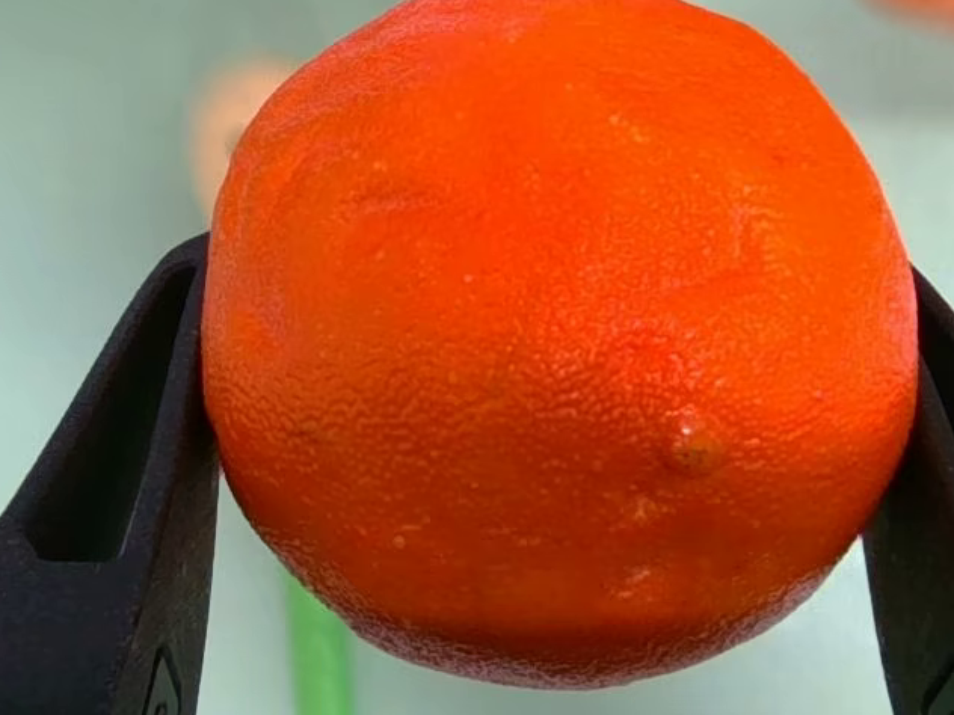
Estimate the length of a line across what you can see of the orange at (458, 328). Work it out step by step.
Physical span: about 6.0 cm
Endpoints: (204, 328), (915, 328)
Span in the image = 915 - 204 = 711 px
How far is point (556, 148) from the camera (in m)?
0.07
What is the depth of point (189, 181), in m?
0.25
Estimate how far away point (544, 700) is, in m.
0.25
